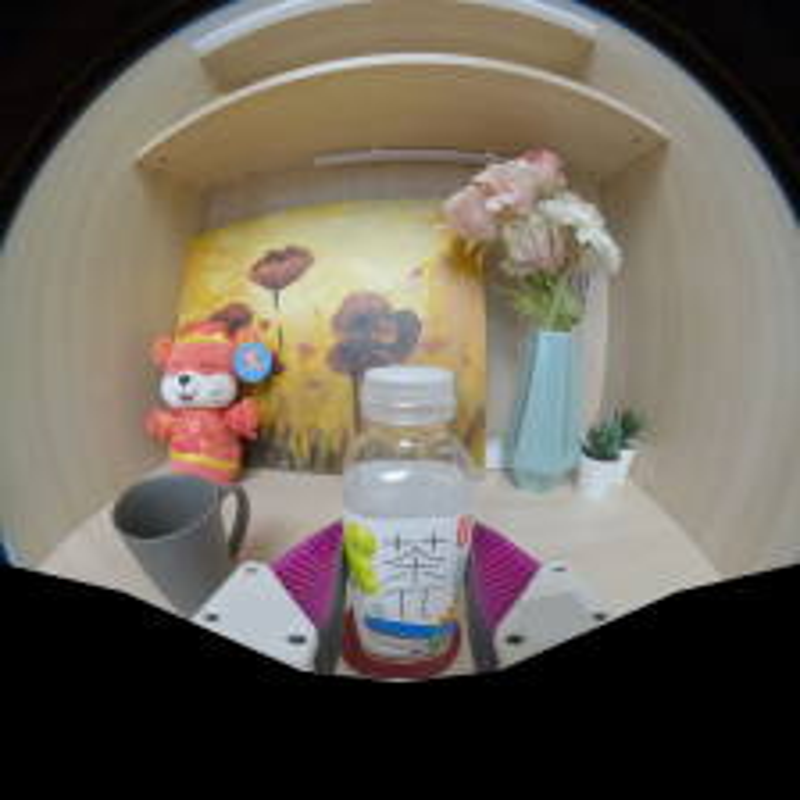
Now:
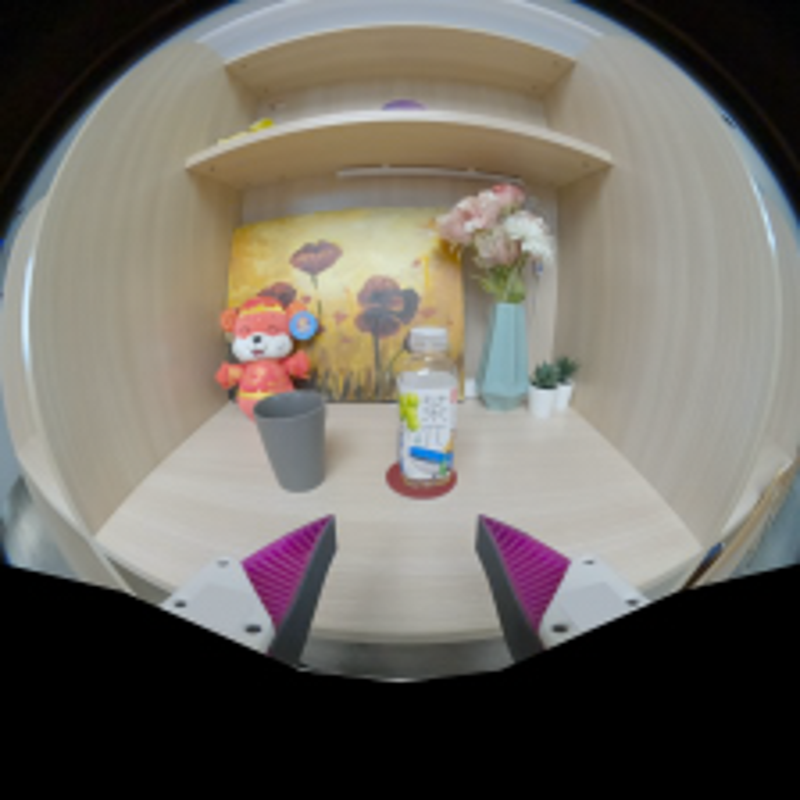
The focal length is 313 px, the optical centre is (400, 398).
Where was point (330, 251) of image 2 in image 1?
[298, 259]
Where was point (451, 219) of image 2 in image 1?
[466, 199]
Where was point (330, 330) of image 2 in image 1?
[292, 369]
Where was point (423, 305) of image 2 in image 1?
[425, 334]
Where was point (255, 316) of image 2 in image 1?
[188, 347]
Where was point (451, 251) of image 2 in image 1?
[468, 254]
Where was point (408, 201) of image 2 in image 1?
[409, 195]
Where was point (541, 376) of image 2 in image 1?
[598, 442]
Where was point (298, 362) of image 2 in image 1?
[240, 415]
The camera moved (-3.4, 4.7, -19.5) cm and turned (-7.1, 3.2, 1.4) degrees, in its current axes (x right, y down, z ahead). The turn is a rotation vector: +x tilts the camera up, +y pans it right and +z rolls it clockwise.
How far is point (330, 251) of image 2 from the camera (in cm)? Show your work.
In image 1: (298, 259)
Lens distortion: too large to triangulate
Estimated depth ≈ 56.7 cm
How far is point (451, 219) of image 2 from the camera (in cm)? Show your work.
In image 1: (466, 199)
Lens distortion: too large to triangulate
Estimated depth ≈ 44.7 cm
